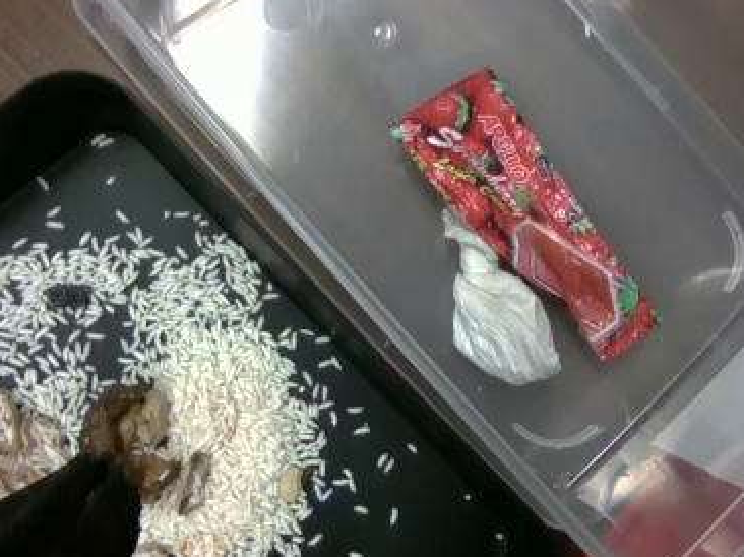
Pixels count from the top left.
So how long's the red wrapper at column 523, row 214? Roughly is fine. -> 14 cm
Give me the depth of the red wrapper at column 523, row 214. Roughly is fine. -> 28 cm
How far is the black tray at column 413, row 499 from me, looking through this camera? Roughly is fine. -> 28 cm
